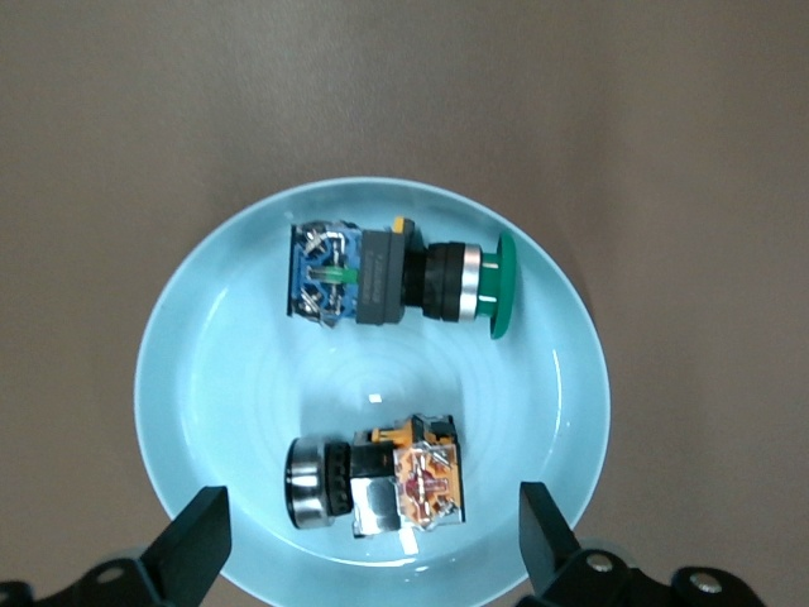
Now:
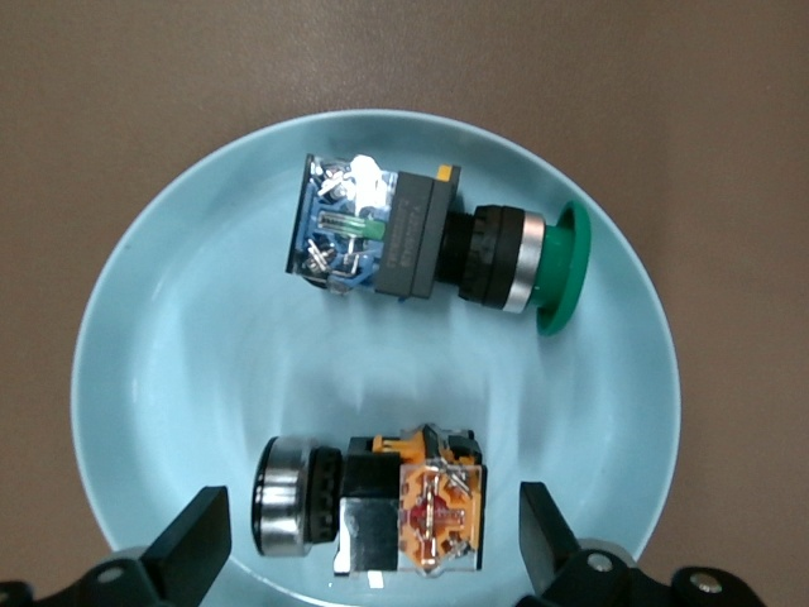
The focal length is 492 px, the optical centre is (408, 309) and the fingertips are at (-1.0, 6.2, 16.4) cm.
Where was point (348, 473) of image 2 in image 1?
[355, 460]
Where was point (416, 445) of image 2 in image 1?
[406, 433]
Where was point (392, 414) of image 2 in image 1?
[386, 409]
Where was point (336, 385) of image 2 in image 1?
[339, 392]
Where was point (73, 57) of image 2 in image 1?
[96, 155]
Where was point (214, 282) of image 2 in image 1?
[233, 323]
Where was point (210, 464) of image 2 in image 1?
[249, 464]
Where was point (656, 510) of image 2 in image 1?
[599, 463]
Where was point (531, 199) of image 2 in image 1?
[474, 229]
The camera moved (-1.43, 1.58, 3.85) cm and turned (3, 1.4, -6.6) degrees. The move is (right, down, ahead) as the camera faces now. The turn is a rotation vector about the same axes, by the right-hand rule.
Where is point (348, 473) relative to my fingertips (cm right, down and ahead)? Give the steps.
Match in image 1: (355, 460)
Lens distortion: small
With the camera's turn undone = (355, 460) rotated by (-3, -1.4, 6.6) degrees = (323, 481)
Disparity in x = 323 - 348 = -25 px
Pixels from centre = 323 - 408 = -85 px
Depth = (focal length * move right - pixels from centre * move ahead) / disparity = (492 * (-1.43) - (-85) * 3.85) / (-25) = (-703.56 - (-327.25)) / (-25) = -376.31 / (-25) = 15.1 cm
Right of the camera = (x - centre x) * depth / focal length = (348 - 408) * 15.1 / 492 = -1.8 cm
Down from the camera = (y - centre y) * depth / focal length = (473 - 309) * 15.1 / 492 = 5.0 cm
Offset = (right, down, depth) - fingertips = (-1.8, 5.0, 15.1) - (-1.0, 6.2, 16.4) = (-0.8, -1.2, -1.3) cm
Between the fingers? maybe
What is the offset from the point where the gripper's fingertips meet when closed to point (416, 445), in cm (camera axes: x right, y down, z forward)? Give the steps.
Match in image 1: (406, 433)
Lens distortion: small
With the camera's turn undone = (406, 433) rotated by (-3, -1.4, 6.6) degrees = (378, 459)
Disparity in x = 378 - 416 = -38 px
Pixels from centre = 378 - 408 = -30 px
Depth = (focal length * move right - pixels from centre * move ahead) / disparity = (492 * (-1.43) - (-30) * 3.85) / (-38) = (-703.56 - (-115.5)) / (-38) = -588.06 / (-38) = 15.5 cm
Right of the camera = (x - centre x) * depth / focal length = (416 - 408) * 15.5 / 492 = 0.3 cm
Down from the camera = (y - centre y) * depth / focal length = (445 - 309) * 15.5 / 492 = 4.3 cm
Offset = (right, down, depth) - fingertips = (0.3, 4.3, 15.5) - (-1.0, 6.2, 16.4) = (1.3, -1.9, -0.9) cm
Between the fingers? no
